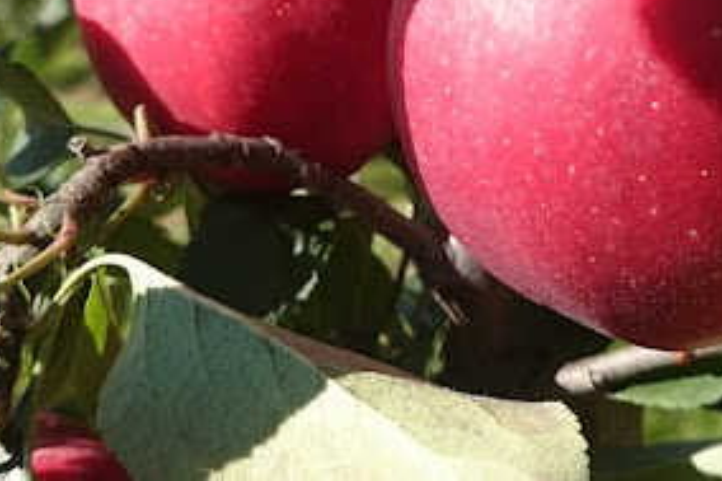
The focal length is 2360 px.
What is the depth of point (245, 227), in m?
0.453
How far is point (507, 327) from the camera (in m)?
0.446
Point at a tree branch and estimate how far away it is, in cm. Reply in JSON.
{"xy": [240, 153], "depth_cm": 41.5}
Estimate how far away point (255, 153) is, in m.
0.416
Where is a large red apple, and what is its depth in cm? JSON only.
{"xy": [669, 105], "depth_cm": 35.0}
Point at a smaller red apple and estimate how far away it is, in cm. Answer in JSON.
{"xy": [263, 6], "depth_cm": 42.7}
